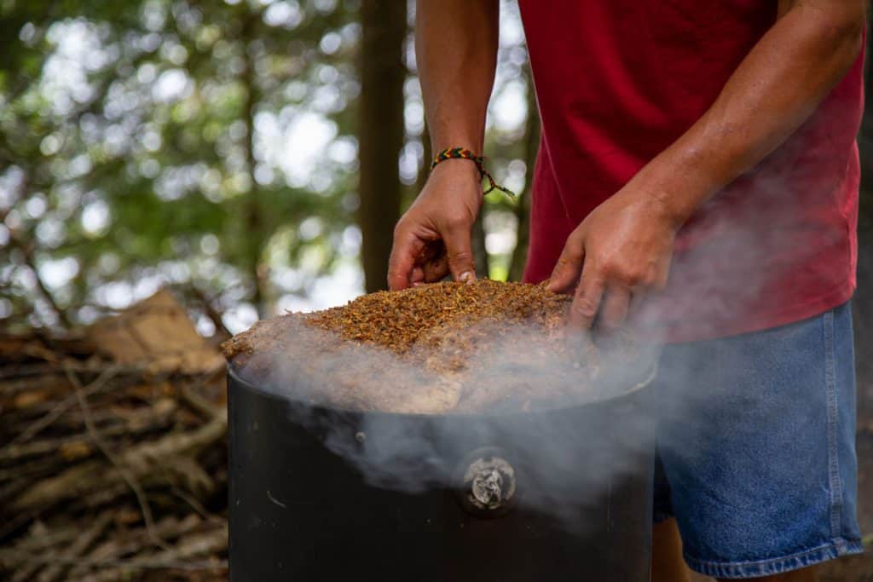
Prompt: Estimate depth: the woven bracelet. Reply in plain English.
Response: Estimated at 143 cm.

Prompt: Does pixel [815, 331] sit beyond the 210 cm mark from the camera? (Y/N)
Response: N.

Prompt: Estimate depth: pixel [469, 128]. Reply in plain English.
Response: Close to 145 cm.

